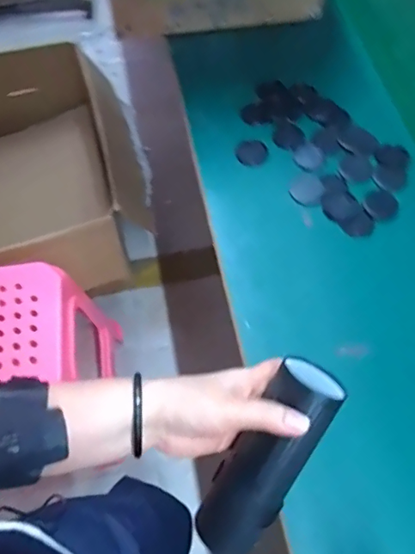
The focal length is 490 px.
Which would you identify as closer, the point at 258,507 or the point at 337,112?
the point at 258,507

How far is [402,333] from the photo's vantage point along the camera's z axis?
664mm

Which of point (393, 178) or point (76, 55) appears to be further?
point (76, 55)

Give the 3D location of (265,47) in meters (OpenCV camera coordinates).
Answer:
(0.105, -0.419, 0.886)

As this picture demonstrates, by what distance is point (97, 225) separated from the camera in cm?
112.2

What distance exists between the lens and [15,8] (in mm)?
2037

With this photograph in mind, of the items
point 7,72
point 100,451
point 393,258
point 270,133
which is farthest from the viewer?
point 7,72

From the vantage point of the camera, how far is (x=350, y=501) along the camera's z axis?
613mm

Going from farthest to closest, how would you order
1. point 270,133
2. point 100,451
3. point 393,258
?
point 270,133 > point 393,258 > point 100,451

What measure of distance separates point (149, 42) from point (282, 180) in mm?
1277

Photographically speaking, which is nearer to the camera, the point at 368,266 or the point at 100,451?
the point at 100,451

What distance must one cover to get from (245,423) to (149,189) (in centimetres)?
109.9

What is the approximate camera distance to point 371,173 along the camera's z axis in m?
0.75

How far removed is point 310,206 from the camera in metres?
0.72

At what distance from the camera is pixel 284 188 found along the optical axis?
2.415 ft

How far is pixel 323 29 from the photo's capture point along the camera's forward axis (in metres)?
0.90

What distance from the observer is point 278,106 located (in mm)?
814

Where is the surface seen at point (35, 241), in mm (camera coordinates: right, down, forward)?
(-385, -80, 1104)

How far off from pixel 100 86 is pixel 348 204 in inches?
39.85

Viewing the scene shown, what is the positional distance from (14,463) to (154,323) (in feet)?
3.57

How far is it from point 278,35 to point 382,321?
0.57 meters

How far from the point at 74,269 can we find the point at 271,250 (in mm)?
619

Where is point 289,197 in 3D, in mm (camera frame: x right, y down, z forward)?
(122, -119, 731)
